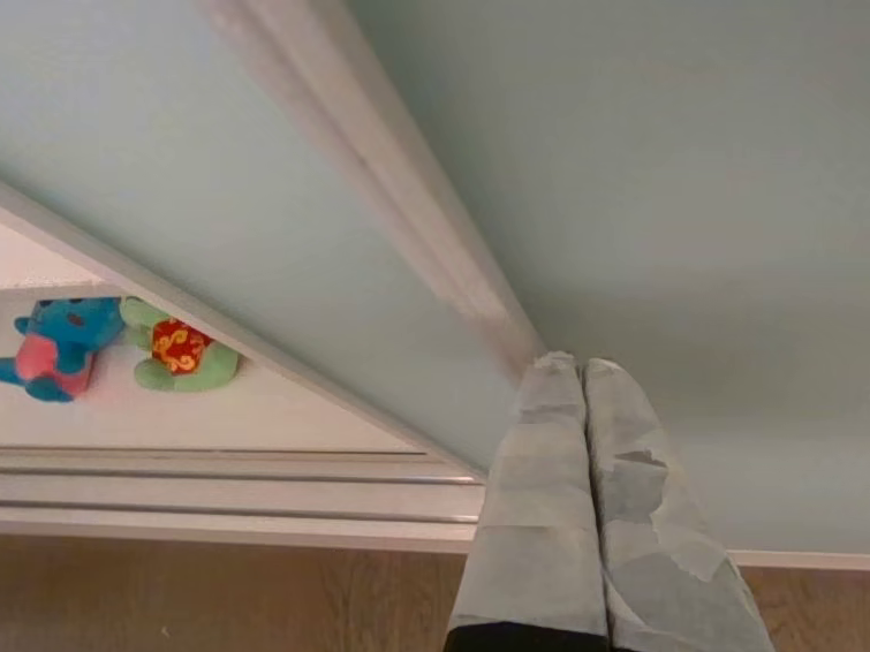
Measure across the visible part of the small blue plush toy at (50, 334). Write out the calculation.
Actual size ≈ 10.0 cm
Opposite edges: (23, 317), (92, 360)
Apparent size = √((92 - 23)² + (360 - 317)²) = 81 px
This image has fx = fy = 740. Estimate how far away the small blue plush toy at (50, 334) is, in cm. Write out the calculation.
Depth = focal length · actual size / apparent size = 740 · 10.0 / 81 = 91.4 cm
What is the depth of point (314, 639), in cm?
89.8
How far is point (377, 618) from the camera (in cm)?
89.0
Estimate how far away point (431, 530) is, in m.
0.83
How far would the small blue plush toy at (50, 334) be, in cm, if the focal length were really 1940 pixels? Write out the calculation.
Depth = focal length · actual size / apparent size = 1940 · 10.0 / 81 = 239.5 cm
